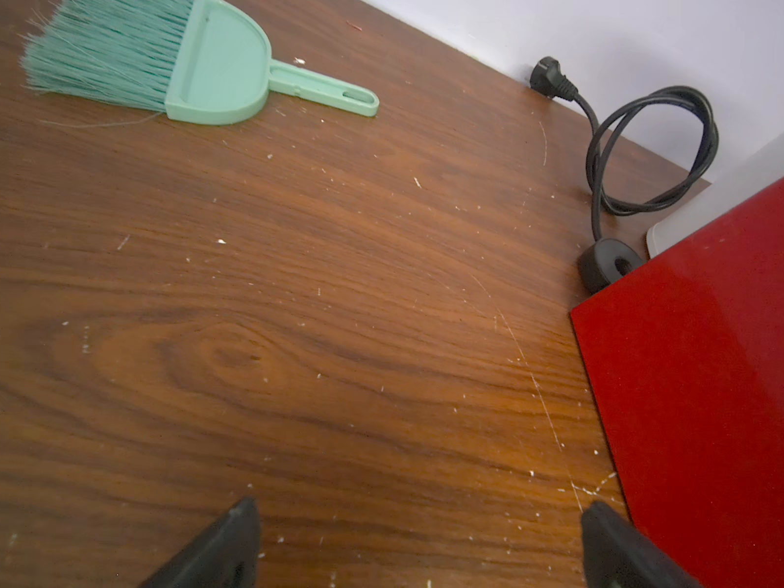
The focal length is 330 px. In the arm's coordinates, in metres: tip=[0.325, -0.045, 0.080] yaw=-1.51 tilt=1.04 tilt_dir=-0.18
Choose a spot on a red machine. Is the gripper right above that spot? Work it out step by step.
Red machine: at (761, 356)
Where the gripper would land: (360, 501)
Error right in the image ≈ 0.158 m
Error up in the image ≈ 0.054 m
Image right, in the arm's axes = (cos(yaw), sin(yaw)) = (cos(-1.51), sin(-1.51)) = (0.061, -0.998)
Image up, in the arm's axes = (-sin(yaw), cos(yaw)) = (0.998, 0.061)
Move = error right × image right + error up × image up = 0.158 × (0.061, -0.998) + 0.054 × (0.998, 0.061) = (0.064, -0.154) m
New position = tip + move = (0.325, -0.045) + (0.064, -0.154) = (0.389, -0.199) m
Distance to move = √(0.064² + (-0.154)²) = 0.167 m
Lined up (within 0.02 m)? 0.167 ≥ 0.02, so no
